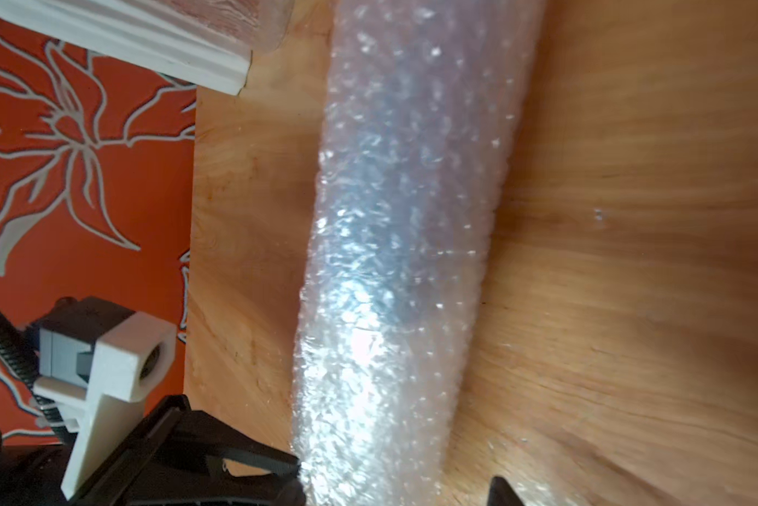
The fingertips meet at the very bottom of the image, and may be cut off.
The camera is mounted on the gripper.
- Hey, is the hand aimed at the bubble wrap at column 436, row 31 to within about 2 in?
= Nope.
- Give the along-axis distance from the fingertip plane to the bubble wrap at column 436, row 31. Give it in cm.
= 7.5
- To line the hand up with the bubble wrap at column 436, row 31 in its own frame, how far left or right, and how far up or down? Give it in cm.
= right 1.1, up 10.4
